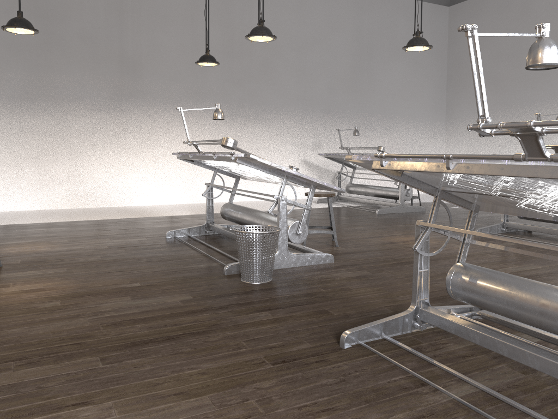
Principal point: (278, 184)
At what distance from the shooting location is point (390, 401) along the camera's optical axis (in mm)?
1799

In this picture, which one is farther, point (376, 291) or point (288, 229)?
point (288, 229)

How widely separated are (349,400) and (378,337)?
65 centimetres

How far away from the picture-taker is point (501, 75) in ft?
33.1

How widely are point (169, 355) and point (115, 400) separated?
41 cm

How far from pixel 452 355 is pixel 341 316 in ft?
2.25

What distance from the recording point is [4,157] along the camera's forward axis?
7.29m

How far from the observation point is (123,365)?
2083 mm

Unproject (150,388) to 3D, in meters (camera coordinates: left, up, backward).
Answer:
(0.50, -0.79, -1.88)

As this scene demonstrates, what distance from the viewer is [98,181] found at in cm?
794

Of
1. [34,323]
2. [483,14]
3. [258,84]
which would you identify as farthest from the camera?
[483,14]

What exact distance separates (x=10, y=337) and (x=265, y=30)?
332 centimetres

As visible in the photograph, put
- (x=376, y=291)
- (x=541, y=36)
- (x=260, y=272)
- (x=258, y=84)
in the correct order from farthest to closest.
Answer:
(x=258, y=84)
(x=260, y=272)
(x=376, y=291)
(x=541, y=36)

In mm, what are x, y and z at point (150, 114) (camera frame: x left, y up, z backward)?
(2198, 1187, -8264)

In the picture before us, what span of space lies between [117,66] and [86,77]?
530 mm

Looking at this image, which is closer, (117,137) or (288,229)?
(288,229)

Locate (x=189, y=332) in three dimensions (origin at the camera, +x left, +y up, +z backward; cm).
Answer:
(46, -76, -247)

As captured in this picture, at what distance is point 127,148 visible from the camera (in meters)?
8.12

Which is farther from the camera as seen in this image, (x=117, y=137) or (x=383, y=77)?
(x=383, y=77)

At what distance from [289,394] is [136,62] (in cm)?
729

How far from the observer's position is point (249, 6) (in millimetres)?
8973

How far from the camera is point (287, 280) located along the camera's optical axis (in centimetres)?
348

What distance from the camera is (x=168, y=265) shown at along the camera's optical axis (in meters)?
3.92
